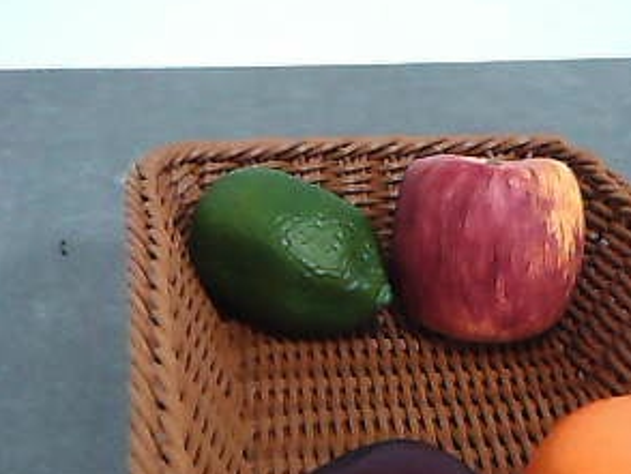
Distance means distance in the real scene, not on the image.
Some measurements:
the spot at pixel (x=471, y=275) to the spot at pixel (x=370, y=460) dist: 135 millimeters
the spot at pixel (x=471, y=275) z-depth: 344 millimeters
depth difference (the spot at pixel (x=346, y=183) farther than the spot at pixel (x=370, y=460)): 200 millimeters
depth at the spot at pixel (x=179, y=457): 228 millimeters
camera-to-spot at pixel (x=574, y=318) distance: 382 millimeters
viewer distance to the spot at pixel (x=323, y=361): 364 millimeters
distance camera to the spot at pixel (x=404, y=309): 392 millimeters
